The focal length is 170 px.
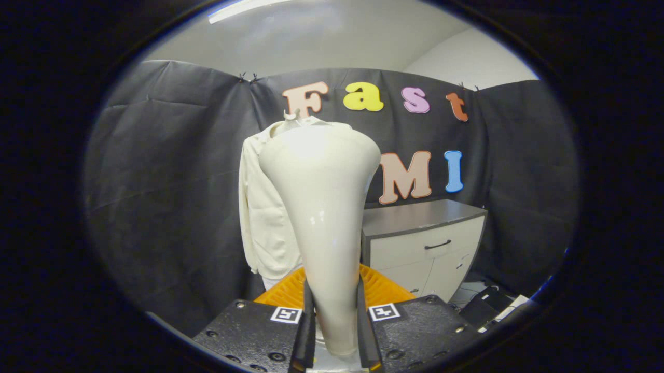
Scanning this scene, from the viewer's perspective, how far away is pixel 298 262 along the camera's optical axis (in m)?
0.508

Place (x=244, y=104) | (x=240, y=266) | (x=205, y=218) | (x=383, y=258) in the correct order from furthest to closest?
(x=244, y=104) → (x=240, y=266) → (x=205, y=218) → (x=383, y=258)

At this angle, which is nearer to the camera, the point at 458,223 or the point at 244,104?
the point at 458,223

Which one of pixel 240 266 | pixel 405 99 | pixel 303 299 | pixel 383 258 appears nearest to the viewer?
pixel 303 299

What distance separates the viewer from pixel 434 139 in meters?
0.870

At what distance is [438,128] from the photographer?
859mm

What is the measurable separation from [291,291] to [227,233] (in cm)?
67.7

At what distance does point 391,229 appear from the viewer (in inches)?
19.91

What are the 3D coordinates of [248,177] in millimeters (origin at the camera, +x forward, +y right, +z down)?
(523, -295, -62)

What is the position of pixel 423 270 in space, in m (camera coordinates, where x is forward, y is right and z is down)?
(0.506, 0.326, 0.327)

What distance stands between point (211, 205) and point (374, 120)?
95.2 centimetres

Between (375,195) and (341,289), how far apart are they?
85.1 centimetres

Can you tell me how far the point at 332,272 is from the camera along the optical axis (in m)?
0.098

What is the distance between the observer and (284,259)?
1.683 ft

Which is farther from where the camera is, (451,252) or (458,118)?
(458,118)

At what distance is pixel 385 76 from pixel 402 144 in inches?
21.59

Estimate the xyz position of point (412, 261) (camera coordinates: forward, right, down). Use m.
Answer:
(0.496, 0.262, 0.268)

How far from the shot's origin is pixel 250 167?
1.703 feet

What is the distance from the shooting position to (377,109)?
843mm

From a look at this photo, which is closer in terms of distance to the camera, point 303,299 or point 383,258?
point 303,299

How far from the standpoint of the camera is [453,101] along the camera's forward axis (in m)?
0.826

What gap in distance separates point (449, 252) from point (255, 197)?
0.740m

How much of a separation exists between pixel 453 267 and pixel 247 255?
834 mm
